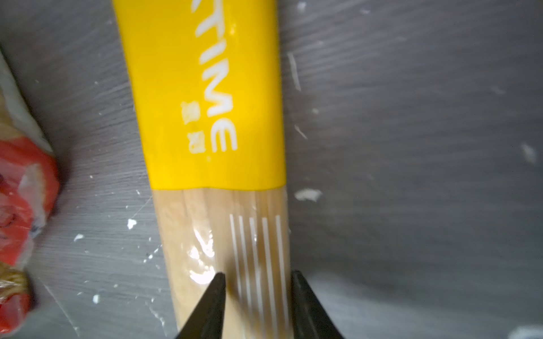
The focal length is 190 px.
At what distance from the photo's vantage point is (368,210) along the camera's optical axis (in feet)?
0.301

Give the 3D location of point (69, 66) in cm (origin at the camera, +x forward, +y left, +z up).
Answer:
(13.8, 13.7, 7.1)

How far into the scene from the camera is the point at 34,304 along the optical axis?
9.33 inches

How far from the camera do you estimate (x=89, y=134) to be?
5.70 inches

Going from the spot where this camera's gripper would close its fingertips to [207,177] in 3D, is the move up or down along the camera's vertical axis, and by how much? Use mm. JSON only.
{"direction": "up", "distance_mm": 48}

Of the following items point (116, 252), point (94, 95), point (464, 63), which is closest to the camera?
point (464, 63)

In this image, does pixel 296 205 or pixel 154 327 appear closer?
pixel 296 205

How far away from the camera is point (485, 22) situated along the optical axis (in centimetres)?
6.8

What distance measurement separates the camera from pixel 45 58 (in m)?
0.144

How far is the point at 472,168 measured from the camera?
0.249 feet

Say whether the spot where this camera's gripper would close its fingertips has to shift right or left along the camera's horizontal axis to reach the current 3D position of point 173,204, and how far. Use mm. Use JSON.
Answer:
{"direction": "left", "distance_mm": 44}

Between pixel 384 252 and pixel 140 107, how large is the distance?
0.459ft

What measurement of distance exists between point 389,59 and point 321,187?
0.058 m

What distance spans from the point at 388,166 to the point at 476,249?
0.155 feet

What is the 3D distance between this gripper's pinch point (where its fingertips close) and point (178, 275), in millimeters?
47

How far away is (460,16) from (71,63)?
219 millimetres

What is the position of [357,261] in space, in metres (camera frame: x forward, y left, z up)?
(0.098, -0.051, -0.044)

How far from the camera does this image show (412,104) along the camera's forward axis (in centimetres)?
7.8

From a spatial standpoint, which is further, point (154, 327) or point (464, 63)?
point (154, 327)

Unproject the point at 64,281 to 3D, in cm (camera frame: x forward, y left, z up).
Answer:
(20.1, 20.7, -11.0)

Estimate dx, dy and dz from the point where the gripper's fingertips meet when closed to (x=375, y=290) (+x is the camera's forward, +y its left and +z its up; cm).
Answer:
(0.3, -6.1, -0.7)

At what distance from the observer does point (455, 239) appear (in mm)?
82

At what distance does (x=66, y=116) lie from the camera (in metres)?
0.149

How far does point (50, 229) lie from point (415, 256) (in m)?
0.299

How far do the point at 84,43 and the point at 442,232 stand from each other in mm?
230

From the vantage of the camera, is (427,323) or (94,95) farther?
(94,95)

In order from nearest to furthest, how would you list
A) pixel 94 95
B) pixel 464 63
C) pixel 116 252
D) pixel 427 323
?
pixel 464 63, pixel 427 323, pixel 94 95, pixel 116 252
